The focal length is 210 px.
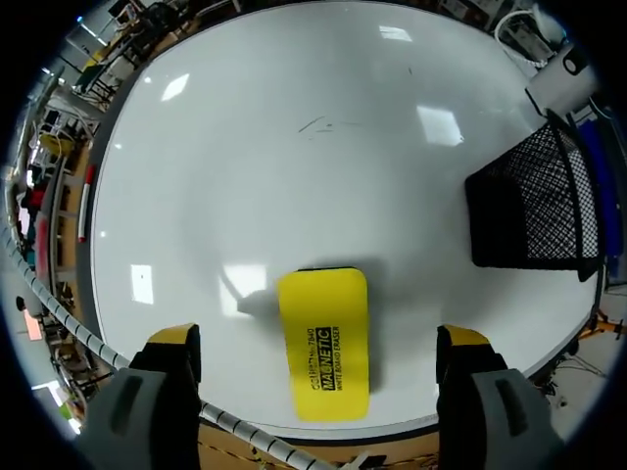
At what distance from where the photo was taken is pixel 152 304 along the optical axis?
147 mm

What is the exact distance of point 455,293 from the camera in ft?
0.408

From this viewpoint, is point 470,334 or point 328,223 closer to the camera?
point 470,334

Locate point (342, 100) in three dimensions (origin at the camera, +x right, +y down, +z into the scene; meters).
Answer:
(0.020, -0.116, 0.143)

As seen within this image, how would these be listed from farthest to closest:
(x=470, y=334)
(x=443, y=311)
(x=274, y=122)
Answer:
(x=274, y=122) > (x=443, y=311) > (x=470, y=334)

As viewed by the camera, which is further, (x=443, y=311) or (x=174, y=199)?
(x=174, y=199)

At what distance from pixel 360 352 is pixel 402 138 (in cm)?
15.1

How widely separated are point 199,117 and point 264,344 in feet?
0.709

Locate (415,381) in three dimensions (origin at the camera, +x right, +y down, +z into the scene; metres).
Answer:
(0.077, 0.112, 0.122)

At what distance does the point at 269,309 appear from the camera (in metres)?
0.136

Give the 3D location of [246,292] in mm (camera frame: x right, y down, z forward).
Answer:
(-52, 38, 139)

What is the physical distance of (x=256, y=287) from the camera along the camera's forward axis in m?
0.138

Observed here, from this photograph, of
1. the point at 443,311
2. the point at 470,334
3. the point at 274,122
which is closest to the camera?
the point at 470,334

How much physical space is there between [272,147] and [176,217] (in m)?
0.103

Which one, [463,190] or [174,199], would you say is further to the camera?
[174,199]

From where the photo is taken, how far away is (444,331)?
78mm

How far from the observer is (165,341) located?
0.061 m

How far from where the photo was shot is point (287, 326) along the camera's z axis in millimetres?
110

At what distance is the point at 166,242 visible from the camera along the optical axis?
149 millimetres

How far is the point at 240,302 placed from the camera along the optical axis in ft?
0.455

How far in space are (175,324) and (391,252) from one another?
19.1cm

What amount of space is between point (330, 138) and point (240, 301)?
0.450ft

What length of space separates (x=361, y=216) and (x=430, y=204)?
0.174ft
